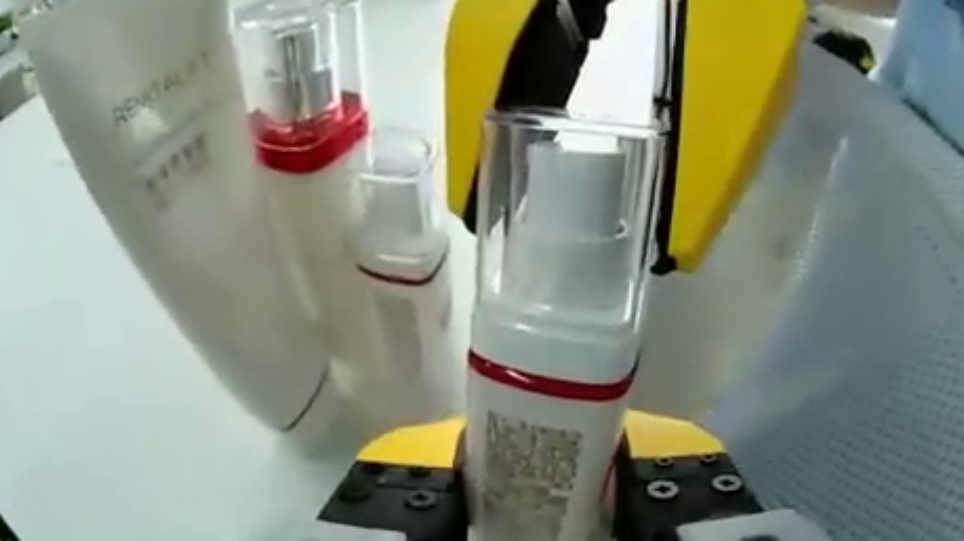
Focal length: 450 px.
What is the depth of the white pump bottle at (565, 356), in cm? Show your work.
Real span ≈ 2.8 cm
Endpoints: (469, 345), (636, 365)
Span in pixels = √((636 - 469)² + (365 - 345)²) = 168 px
Distance from the camera = focal length × real span / span in pixels = 450 × 2.8 / 168 = 7.5 cm
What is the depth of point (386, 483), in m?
0.08
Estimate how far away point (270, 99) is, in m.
0.11
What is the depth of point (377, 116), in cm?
40.2
